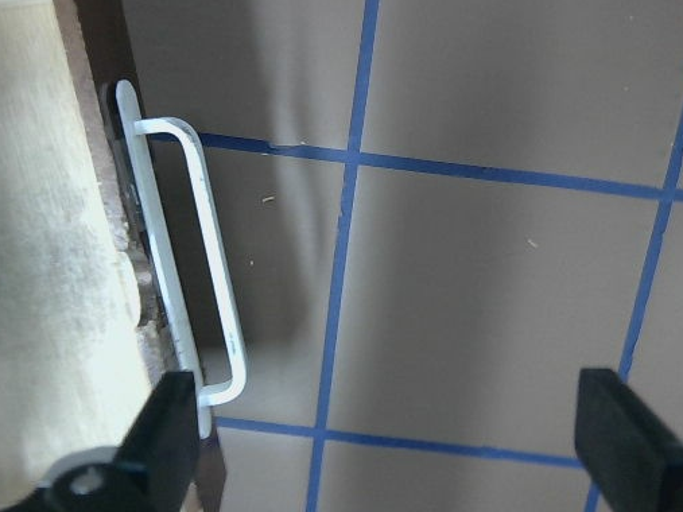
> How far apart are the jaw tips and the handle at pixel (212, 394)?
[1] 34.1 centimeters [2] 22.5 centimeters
2
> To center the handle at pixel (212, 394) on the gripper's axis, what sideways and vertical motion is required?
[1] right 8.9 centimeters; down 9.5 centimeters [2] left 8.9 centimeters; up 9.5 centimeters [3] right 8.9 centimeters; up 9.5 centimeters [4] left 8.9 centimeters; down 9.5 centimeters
4
